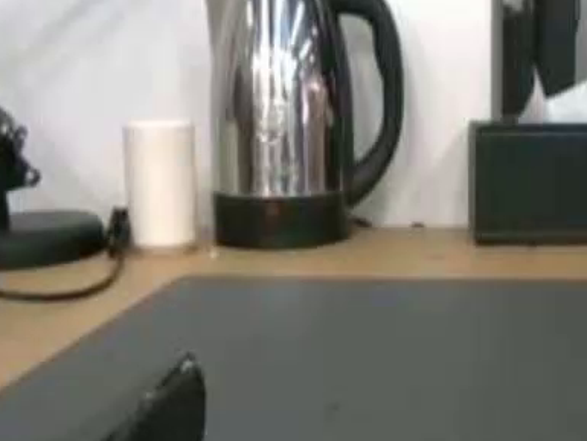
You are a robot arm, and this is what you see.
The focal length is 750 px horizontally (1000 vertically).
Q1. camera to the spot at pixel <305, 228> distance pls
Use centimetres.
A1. 78.3cm.

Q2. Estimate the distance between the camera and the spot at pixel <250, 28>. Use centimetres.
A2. 77.5cm.

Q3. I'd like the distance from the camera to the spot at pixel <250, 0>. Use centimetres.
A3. 77.6cm.

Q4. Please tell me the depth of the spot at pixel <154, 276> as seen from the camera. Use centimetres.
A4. 67.8cm.

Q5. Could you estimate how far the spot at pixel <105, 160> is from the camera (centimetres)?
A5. 99.0cm.

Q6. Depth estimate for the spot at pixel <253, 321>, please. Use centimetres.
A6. 52.1cm.

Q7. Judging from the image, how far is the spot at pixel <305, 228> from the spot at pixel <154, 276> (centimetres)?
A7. 17.1cm.

